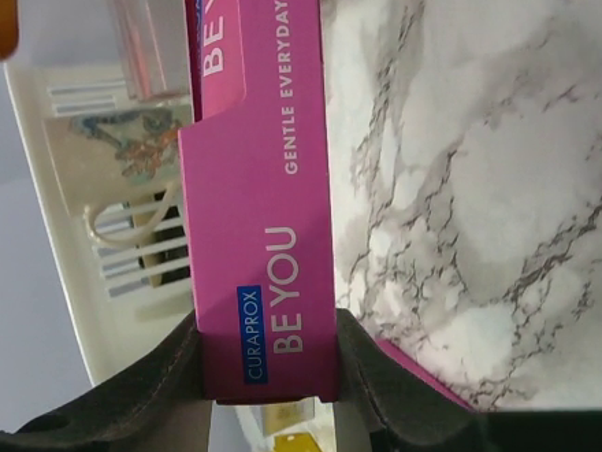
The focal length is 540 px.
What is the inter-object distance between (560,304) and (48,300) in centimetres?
81.8

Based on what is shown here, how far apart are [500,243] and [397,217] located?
2.35 inches

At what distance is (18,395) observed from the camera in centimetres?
76.4

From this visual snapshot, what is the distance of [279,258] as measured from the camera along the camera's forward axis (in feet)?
0.38

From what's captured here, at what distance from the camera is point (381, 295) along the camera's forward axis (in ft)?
0.85

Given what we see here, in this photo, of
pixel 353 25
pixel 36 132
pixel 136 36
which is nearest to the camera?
pixel 353 25

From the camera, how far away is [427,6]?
0.18 m

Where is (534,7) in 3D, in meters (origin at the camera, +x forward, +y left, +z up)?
(0.139, -0.059, 0.055)

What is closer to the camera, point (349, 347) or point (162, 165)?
point (349, 347)

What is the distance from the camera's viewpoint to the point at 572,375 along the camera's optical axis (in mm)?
155

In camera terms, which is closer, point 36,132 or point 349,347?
point 349,347

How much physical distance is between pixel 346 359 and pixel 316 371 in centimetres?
1.6

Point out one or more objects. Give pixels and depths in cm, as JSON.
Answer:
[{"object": "pink box", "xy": [259, 166], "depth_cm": 11.5}]

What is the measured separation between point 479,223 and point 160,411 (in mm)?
129

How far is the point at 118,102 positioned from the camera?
60.0cm

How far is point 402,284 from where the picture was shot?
23.6 cm

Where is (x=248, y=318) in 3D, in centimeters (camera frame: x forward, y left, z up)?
(11.8, 1.2, -2.1)

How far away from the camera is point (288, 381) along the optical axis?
4.71 inches
